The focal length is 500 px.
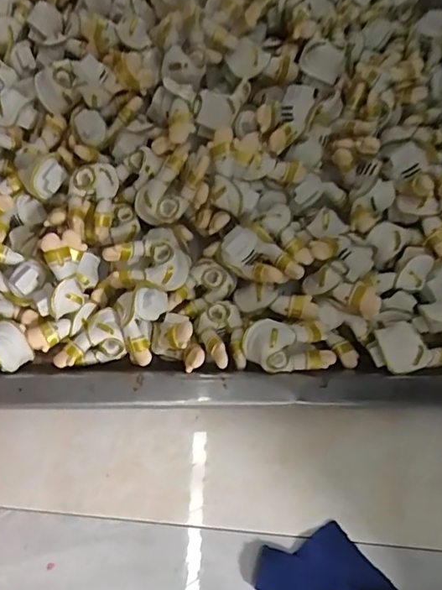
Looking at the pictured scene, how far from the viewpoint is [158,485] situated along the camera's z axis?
183 mm

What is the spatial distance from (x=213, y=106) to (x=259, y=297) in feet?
0.27

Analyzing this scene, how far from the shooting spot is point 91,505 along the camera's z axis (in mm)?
173

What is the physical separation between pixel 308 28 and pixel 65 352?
179 mm

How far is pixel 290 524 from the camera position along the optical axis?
18.3 centimetres

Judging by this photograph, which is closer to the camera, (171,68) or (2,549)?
(2,549)

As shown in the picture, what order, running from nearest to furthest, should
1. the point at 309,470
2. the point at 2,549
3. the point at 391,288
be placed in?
the point at 2,549 → the point at 309,470 → the point at 391,288

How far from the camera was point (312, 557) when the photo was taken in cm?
17.6

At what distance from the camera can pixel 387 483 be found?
197 mm

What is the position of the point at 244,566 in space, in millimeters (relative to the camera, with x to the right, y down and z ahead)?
(9, 99, 172)

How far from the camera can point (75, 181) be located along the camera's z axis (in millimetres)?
203

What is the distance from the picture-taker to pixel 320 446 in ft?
0.66

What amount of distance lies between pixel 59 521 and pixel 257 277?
0.397 ft

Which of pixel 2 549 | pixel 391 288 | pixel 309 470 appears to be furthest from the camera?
pixel 391 288

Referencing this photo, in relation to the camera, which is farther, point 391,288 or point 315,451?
point 391,288

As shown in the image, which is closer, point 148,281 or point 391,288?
point 148,281

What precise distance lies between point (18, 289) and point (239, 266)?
0.288 ft

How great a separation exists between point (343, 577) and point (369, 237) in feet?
0.44

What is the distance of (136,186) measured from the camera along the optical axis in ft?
0.71

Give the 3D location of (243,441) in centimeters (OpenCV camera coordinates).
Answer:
(0.9, 5.9, 19.7)

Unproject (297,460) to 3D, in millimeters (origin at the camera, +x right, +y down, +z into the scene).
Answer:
(29, 66, 196)

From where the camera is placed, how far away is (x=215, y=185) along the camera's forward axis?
0.21m

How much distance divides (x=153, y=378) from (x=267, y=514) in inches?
2.63
